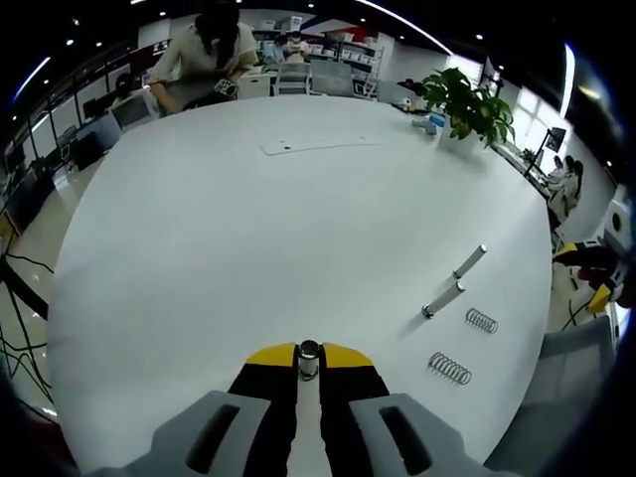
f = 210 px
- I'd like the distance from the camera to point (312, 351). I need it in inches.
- About 4.1 in.
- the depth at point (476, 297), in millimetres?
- It's roughly 208 mm from the lens.
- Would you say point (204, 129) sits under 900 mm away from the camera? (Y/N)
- Y
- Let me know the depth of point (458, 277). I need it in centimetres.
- 22.4 cm.
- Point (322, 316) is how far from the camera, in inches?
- Roughly 7.1 in from the viewpoint.
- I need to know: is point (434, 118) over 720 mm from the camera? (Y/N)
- Y
